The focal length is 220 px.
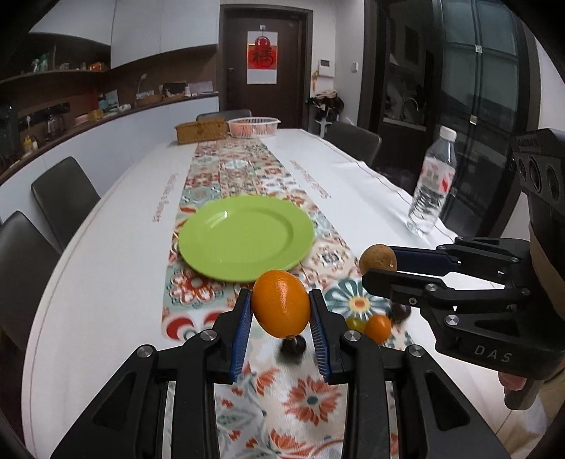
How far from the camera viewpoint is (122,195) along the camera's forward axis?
1.628ft

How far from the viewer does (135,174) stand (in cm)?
62.3

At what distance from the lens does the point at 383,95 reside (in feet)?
4.875

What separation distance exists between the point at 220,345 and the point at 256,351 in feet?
0.503

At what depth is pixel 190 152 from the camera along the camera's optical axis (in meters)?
0.786

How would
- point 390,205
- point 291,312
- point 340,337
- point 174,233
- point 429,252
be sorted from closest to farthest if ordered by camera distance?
1. point 340,337
2. point 291,312
3. point 429,252
4. point 174,233
5. point 390,205

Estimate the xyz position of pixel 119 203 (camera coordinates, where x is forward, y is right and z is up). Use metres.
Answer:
(0.459, -0.428, 0.097)

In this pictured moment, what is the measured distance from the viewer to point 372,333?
0.203 meters

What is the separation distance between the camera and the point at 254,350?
0.681 feet

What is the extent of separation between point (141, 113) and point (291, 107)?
5.278 ft

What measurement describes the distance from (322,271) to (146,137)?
78.83 inches

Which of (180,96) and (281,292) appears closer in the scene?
(281,292)

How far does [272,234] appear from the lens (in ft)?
1.163

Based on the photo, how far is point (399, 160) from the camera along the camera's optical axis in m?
2.041

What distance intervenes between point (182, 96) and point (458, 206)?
93.21 inches

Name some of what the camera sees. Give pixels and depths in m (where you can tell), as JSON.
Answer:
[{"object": "green plate", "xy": [246, 237], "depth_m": 0.348}, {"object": "water bottle", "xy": [432, 187]}, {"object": "wicker box", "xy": [200, 131], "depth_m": 0.892}, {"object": "orange fruit", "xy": [281, 304], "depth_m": 0.102}, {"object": "white basket", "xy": [253, 126], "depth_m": 0.918}]

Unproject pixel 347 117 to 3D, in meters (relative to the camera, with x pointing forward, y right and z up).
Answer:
(1.841, 0.669, 1.222)

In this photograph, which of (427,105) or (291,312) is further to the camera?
(427,105)
